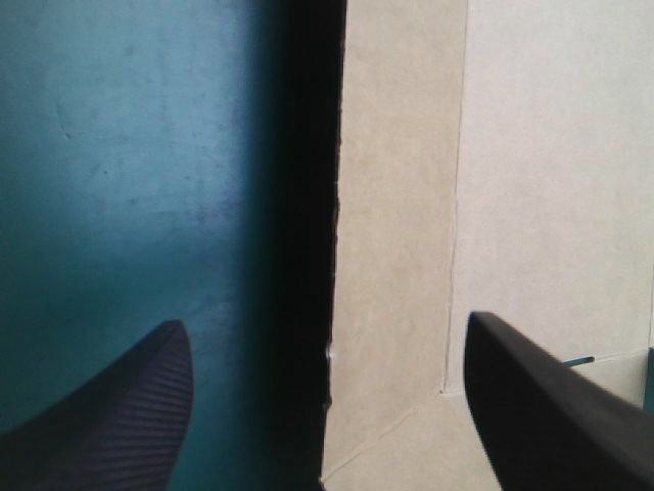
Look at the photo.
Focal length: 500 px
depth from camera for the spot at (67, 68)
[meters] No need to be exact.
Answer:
About 0.16 m.
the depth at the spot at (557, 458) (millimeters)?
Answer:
About 78 mm.
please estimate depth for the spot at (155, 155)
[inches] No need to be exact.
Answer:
About 7 in.
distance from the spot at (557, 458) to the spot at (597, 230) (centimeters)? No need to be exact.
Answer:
About 26 cm.
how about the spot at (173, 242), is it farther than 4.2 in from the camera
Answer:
Yes.
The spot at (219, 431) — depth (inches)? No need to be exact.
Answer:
About 8 in.
